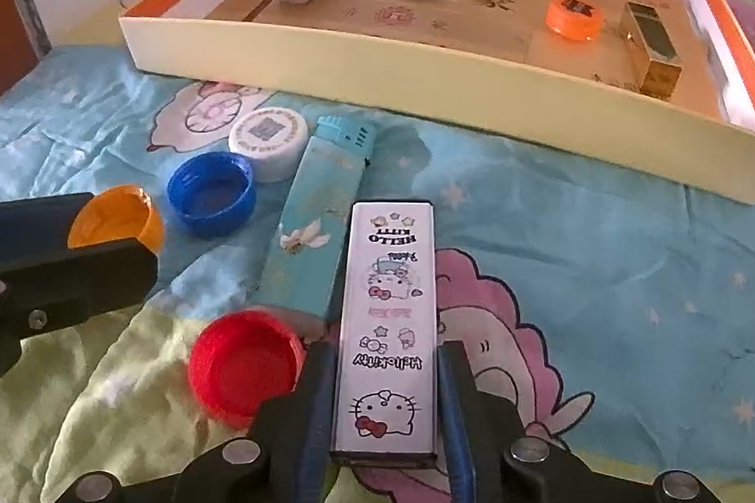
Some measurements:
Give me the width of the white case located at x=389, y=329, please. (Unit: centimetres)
About 2.5 cm across.
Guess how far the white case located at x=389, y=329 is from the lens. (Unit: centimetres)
Estimated at 12.5 cm.
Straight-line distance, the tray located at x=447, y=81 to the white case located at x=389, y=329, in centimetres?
It comes to 9.5 cm.
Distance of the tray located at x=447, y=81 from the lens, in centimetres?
Looks like 17.4 cm.
